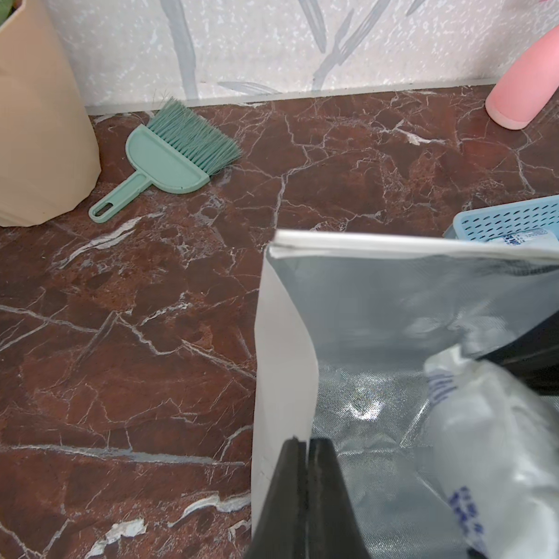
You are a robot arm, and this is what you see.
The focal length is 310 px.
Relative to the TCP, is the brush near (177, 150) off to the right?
No.
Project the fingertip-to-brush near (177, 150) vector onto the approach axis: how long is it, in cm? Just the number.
38.4
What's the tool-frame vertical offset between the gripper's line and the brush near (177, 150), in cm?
up: 4.1
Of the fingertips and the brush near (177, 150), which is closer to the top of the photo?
The brush near (177, 150).
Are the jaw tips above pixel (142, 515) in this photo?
Yes.
